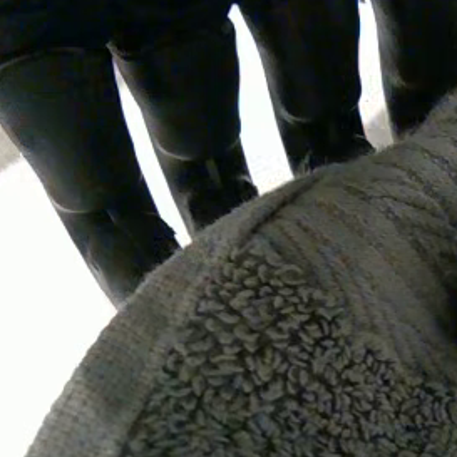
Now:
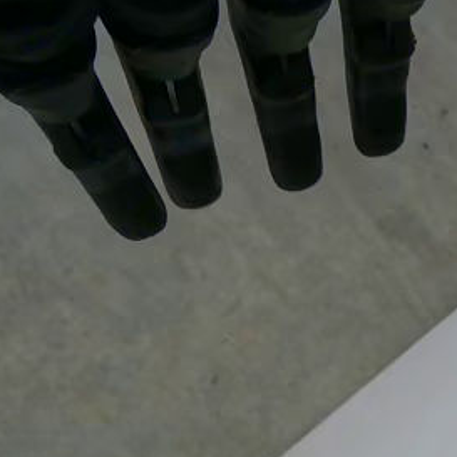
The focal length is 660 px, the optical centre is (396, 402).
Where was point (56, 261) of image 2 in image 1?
out of view
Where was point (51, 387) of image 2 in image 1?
out of view
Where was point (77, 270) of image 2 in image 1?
out of view
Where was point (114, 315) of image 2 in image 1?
out of view
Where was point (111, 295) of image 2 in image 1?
out of view
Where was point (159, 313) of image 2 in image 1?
out of view
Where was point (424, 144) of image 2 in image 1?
out of view
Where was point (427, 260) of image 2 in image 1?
out of view
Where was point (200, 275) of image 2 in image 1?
out of view
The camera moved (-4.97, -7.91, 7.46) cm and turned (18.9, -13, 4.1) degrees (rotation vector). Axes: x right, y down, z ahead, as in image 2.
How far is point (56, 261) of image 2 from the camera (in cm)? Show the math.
In image 1: out of view, so can't triangulate
Depth ≈ 55.4 cm
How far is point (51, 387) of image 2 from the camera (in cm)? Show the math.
In image 1: out of view, so can't triangulate
Depth ≈ 57.0 cm
